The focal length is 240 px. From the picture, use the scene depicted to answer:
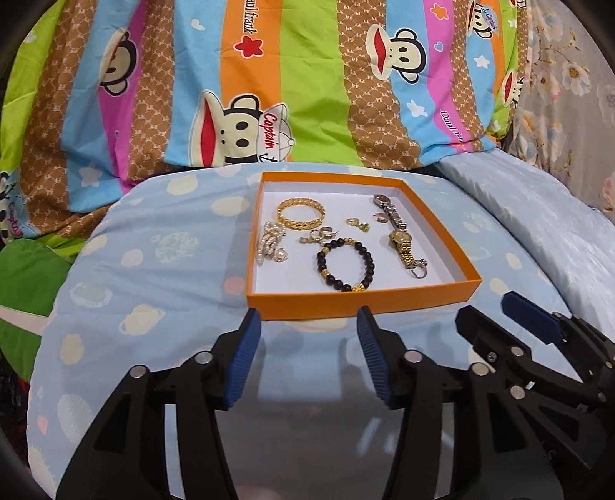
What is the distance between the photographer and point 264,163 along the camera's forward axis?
1.284 feet

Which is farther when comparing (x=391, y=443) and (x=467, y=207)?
(x=467, y=207)

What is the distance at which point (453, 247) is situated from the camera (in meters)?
0.220

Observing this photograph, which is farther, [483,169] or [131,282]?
[483,169]

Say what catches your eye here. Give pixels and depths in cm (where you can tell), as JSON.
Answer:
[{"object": "gold watch", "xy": [402, 240], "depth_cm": 23.8}, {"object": "striped cartoon blanket", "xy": [308, 77], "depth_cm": 41.7}, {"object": "orange tray", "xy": [361, 302]}, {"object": "silver watch", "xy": [388, 210], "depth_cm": 29.6}, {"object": "black bead bracelet", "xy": [344, 264]}, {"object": "gold bangle", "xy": [301, 214]}]

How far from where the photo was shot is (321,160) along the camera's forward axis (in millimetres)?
458

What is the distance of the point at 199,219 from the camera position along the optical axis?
10.39 inches

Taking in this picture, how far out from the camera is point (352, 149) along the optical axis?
1.571 feet

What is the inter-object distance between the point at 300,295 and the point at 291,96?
1.448 feet

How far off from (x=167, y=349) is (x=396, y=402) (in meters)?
0.161

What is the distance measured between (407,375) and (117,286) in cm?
24.9

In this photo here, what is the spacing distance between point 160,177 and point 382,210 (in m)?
0.373

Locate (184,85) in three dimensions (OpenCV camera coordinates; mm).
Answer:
(-256, -341, 355)

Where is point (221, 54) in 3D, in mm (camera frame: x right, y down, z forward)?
(-178, -407, 344)

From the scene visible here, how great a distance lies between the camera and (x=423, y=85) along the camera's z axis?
1.620 ft

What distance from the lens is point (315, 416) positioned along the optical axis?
0.123 metres

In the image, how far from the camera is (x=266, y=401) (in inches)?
5.05

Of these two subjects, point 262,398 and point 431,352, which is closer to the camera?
point 262,398
